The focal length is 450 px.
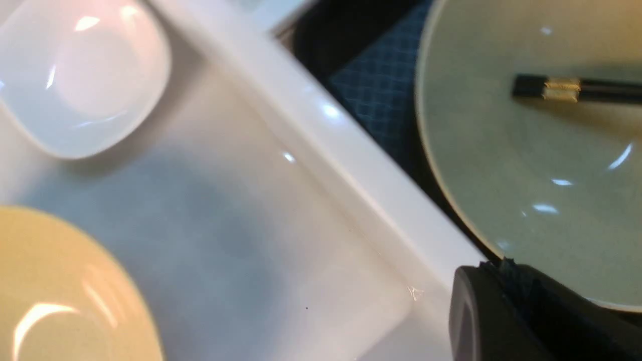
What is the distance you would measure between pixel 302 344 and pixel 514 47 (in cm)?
24.7

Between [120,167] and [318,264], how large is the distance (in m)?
0.169

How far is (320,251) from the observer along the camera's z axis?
32.6cm

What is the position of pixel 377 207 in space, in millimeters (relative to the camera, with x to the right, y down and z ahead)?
(23, 9, 191)

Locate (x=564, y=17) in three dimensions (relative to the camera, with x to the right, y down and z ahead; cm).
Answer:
(15.2, -10.7, 28.8)

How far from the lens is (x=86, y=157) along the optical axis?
0.331 m

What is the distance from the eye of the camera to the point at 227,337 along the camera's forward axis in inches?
12.98

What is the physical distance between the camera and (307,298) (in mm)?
325

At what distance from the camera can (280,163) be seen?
33.4 centimetres

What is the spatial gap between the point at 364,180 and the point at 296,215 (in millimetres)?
145

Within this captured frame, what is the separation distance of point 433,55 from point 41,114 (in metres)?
0.287

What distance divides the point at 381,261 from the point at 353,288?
0.089 feet

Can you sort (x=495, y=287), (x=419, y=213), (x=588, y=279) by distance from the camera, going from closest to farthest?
1. (x=495, y=287)
2. (x=419, y=213)
3. (x=588, y=279)

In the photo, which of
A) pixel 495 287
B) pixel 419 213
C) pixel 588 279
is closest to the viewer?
pixel 495 287

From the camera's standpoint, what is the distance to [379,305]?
0.318 metres

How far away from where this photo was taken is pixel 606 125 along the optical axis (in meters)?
0.300

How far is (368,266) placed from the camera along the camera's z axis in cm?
32.2

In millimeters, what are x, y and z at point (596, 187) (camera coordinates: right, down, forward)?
(175, 1, 292)

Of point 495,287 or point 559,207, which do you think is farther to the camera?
point 559,207

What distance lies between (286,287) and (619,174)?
0.765 feet

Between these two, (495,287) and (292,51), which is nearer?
(495,287)

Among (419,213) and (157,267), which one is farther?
(157,267)

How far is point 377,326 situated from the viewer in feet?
1.042
